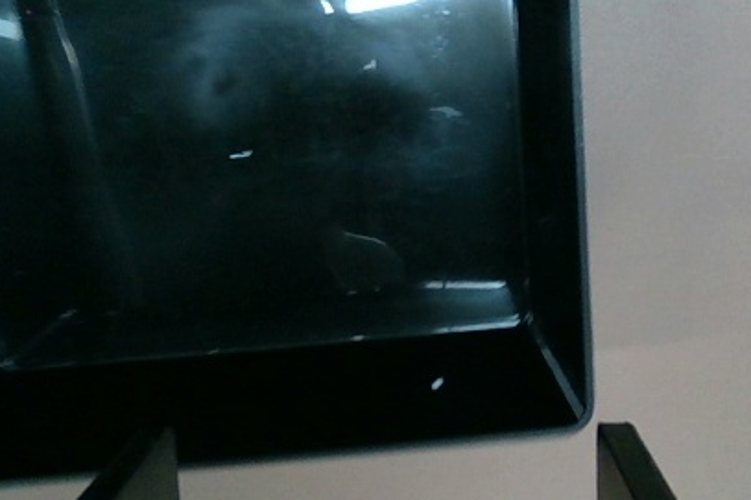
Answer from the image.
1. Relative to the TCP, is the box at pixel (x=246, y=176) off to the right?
Nope
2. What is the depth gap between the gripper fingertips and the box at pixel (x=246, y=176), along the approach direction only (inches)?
Approx. 9.2in
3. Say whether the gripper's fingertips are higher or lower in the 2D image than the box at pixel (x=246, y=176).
Lower
